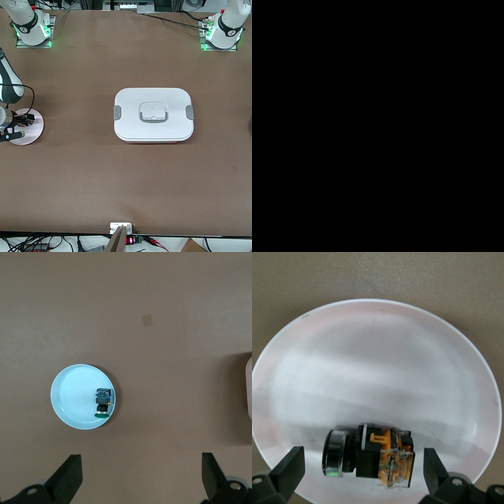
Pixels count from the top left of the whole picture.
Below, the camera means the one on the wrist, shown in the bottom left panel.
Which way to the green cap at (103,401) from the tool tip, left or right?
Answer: left
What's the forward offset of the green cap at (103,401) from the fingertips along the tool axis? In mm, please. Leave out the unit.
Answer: 377
